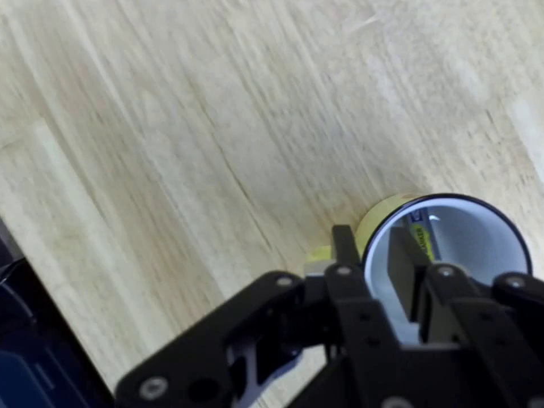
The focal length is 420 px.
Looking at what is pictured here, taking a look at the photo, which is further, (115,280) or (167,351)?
(115,280)

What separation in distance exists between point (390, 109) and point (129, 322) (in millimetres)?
261

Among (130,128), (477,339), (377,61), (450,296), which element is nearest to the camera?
(477,339)

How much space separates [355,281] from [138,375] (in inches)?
2.47

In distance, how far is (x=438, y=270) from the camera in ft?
0.411

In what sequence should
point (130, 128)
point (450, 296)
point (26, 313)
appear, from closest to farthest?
point (450, 296) < point (130, 128) < point (26, 313)

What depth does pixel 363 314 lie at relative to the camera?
3.84 inches

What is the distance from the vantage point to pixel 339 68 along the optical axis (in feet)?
0.993

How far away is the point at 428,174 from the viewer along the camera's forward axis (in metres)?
0.304

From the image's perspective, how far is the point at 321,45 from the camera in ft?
0.991

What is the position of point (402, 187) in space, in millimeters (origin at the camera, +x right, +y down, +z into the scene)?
(98, -12, 307)

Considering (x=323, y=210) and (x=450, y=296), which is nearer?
(x=450, y=296)

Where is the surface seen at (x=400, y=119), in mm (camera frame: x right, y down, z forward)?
(95, -63, 302)

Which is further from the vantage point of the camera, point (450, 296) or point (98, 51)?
point (98, 51)

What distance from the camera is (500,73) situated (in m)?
0.293

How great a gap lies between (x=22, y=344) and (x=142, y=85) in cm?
47.9

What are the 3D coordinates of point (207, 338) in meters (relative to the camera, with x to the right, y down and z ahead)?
(-0.015, 0.031, 0.097)

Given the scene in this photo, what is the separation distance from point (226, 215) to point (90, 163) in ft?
0.364

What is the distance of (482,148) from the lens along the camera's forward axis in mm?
299

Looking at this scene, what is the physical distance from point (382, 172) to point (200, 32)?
0.169 metres

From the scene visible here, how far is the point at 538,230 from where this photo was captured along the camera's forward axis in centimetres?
30.1

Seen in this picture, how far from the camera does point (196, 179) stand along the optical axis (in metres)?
0.321

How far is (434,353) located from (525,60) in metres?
0.283
